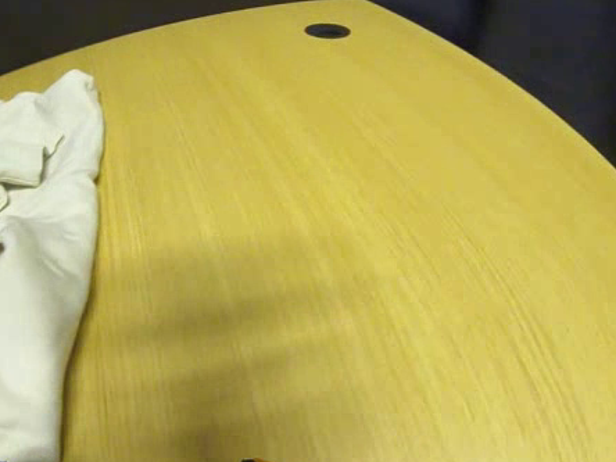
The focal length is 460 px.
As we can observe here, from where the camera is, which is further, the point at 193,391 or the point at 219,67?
the point at 219,67

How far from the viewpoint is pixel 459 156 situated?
0.330m

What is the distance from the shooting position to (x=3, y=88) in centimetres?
44.3

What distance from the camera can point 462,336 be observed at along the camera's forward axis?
228mm

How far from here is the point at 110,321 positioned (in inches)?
8.91

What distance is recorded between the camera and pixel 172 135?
35.0cm

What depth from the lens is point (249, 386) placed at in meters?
0.205

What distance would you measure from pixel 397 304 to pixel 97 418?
0.568 ft

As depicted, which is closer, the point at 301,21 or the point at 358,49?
the point at 358,49

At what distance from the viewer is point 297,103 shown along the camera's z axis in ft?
1.238

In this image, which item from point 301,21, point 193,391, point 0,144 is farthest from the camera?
point 301,21

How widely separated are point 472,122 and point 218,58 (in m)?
0.272

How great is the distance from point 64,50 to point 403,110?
1.430 ft

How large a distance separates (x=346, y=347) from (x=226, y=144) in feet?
0.655

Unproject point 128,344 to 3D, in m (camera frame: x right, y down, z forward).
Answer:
(-0.094, 0.070, 0.217)

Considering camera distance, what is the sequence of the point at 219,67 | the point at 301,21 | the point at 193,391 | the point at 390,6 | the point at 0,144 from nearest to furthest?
1. the point at 193,391
2. the point at 0,144
3. the point at 219,67
4. the point at 301,21
5. the point at 390,6

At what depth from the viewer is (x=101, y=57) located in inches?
18.70

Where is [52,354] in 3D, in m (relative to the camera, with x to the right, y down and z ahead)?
(-0.120, 0.068, 0.179)

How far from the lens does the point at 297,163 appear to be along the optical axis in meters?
0.320

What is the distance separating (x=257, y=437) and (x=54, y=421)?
0.321 feet

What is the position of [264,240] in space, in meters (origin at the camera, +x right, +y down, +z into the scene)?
(-0.027, 0.007, 0.270)

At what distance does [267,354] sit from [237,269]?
0.203ft

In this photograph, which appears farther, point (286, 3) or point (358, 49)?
point (286, 3)
